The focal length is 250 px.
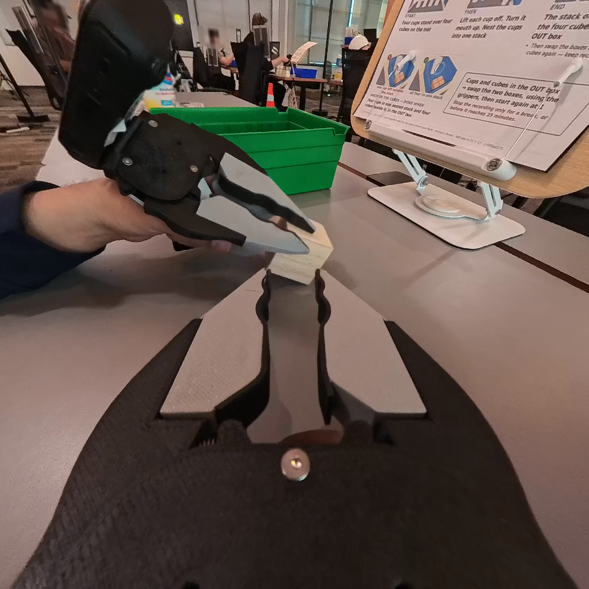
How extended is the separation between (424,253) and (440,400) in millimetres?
311

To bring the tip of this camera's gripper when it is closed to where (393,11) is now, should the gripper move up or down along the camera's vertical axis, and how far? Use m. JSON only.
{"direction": "up", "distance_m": 0.386}

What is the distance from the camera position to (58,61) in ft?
7.648

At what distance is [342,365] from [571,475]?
201mm

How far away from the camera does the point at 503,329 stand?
9.52 inches

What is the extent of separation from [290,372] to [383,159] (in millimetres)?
666

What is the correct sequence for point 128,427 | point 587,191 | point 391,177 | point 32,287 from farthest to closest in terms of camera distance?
point 587,191, point 391,177, point 32,287, point 128,427

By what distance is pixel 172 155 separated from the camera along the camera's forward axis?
18.3 centimetres

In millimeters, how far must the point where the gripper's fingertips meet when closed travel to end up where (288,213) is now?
92

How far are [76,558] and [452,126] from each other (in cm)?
41.5

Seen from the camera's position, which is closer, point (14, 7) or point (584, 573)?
point (584, 573)

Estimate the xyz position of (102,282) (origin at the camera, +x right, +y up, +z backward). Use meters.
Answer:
(-0.200, 0.013, -0.257)

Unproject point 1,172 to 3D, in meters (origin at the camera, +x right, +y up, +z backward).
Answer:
(-2.804, 1.166, -2.369)

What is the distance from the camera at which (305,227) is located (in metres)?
0.232

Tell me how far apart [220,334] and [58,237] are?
0.247 m

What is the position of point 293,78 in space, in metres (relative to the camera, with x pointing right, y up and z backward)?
(-0.020, 3.070, -3.516)

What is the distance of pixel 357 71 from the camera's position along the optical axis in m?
2.333

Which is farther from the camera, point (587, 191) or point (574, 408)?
point (587, 191)

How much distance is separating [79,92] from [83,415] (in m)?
0.190

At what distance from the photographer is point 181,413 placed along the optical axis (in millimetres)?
63

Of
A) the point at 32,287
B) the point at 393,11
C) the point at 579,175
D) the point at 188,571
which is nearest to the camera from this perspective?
the point at 188,571

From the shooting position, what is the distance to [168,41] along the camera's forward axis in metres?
0.115

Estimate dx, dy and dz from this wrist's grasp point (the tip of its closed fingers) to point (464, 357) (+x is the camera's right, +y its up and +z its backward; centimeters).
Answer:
(14.9, -6.9, -6.3)

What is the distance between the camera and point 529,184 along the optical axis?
248 mm

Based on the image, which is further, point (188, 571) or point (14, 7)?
point (14, 7)

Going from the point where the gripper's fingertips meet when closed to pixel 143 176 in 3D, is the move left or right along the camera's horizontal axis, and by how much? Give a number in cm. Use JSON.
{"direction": "left", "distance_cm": 10.4}

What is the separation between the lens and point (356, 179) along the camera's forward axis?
53.0 cm
